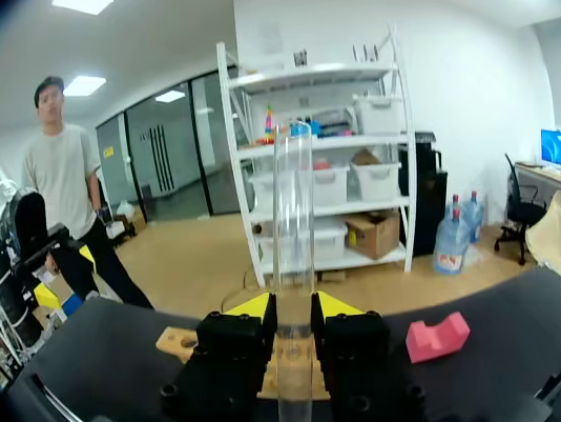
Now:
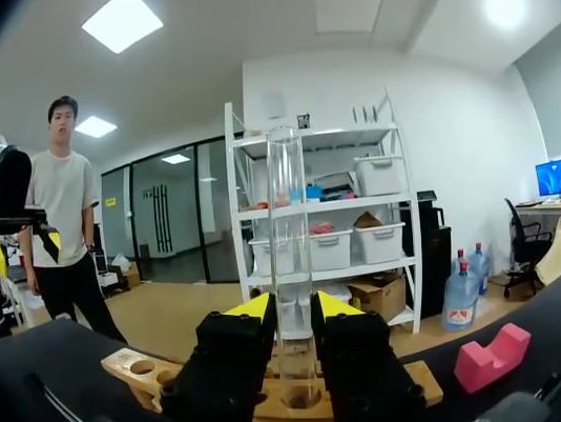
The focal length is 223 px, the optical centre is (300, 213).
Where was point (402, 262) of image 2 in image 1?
[398, 202]
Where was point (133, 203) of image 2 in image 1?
[131, 148]
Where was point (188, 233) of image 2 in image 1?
[188, 167]
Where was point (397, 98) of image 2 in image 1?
[401, 37]
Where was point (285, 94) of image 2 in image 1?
[281, 28]
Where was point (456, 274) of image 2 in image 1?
[449, 219]
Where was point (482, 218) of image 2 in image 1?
[481, 165]
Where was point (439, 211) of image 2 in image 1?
[438, 154]
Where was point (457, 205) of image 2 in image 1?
[456, 149]
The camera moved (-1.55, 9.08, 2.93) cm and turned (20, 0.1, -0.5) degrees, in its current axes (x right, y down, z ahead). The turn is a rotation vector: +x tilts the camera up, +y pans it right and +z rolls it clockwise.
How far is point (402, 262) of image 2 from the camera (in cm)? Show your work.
Match in image 1: (398, 202)
Lens distortion: too large to triangulate
Depth by eye ~ 127.4 cm
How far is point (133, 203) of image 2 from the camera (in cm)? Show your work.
Match in image 1: (131, 148)
Lens distortion: too large to triangulate
Depth by eye ~ 335.4 cm
